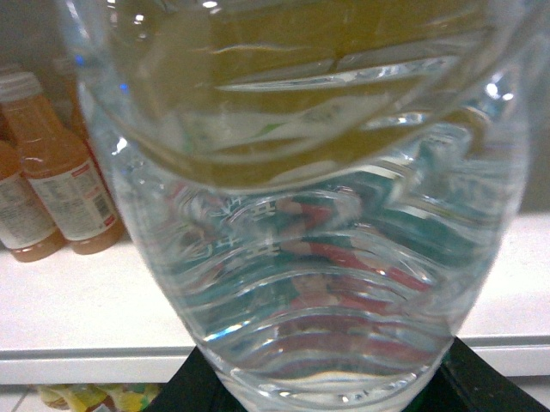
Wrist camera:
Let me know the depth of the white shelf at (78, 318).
31.8 cm
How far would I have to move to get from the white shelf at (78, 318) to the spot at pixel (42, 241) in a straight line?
13.4 cm
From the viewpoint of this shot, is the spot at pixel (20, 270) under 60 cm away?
yes
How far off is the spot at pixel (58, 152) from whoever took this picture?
33.6 cm
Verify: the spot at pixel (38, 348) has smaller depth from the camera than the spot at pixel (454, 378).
no
